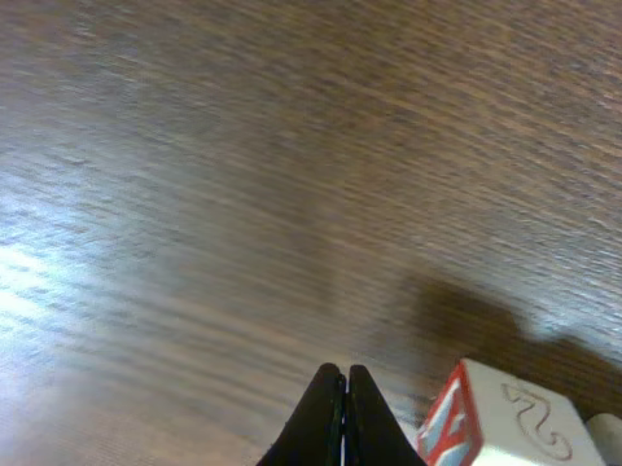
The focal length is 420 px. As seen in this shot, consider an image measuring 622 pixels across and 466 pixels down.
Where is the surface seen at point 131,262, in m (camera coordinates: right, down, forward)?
(-0.049, 0.008, 0.118)

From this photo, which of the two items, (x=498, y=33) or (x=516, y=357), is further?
(x=516, y=357)

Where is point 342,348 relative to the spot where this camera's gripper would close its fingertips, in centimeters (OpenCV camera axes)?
(0.2, -0.3, 2.1)

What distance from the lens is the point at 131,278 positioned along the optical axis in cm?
12.0

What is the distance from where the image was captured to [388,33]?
89mm

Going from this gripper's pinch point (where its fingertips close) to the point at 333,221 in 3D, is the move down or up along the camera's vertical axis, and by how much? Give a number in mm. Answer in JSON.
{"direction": "up", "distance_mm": 37}

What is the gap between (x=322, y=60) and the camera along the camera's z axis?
0.305 ft

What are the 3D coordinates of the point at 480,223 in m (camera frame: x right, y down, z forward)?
(0.041, -0.002, 0.098)

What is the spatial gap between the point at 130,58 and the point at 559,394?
138mm

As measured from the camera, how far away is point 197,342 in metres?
0.123

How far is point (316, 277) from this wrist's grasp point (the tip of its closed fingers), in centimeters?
2.8

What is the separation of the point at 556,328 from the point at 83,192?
5.02 inches

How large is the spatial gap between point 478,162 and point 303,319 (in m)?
0.060

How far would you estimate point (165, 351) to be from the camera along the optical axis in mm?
126

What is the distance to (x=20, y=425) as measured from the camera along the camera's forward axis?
14.6 cm

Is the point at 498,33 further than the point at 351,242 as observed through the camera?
No

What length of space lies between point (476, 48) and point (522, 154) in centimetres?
2.6

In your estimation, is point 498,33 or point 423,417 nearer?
point 498,33

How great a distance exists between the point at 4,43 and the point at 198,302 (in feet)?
0.256

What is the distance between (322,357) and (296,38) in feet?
0.269

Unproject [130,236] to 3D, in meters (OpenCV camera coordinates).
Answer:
(-0.048, 0.001, 0.116)

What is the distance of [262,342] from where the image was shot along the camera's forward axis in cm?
11.9

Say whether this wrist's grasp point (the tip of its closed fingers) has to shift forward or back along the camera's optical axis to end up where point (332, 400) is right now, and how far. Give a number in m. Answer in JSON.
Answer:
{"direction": "back", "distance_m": 0.020}

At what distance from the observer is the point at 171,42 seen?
0.320 ft

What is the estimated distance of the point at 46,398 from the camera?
14.0cm
